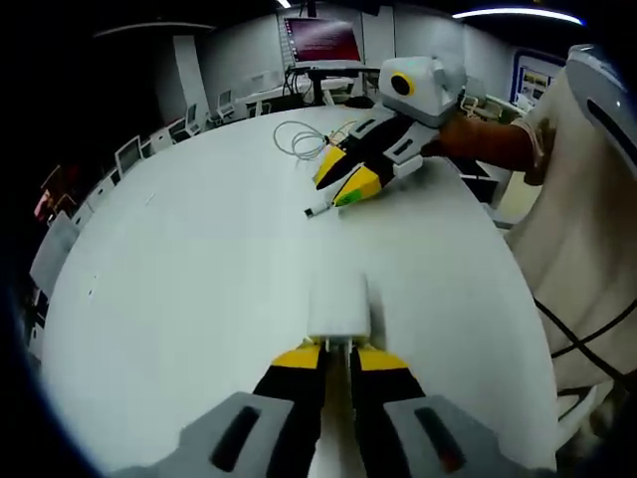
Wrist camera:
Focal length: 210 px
Operator: Can you see whether pixel (180,202) or pixel (458,238) is farther from the camera?
Robot: My answer is pixel (180,202).
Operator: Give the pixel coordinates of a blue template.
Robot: There isn't a blue template in this view.
Operator: Where in the image do you see a white desk, and how far from the camera (in mm)?
Robot: (198,269), 182 millimetres
Operator: How far off is the white charger adapter from whoever took this picture?
Robot: The depth is 106 millimetres.
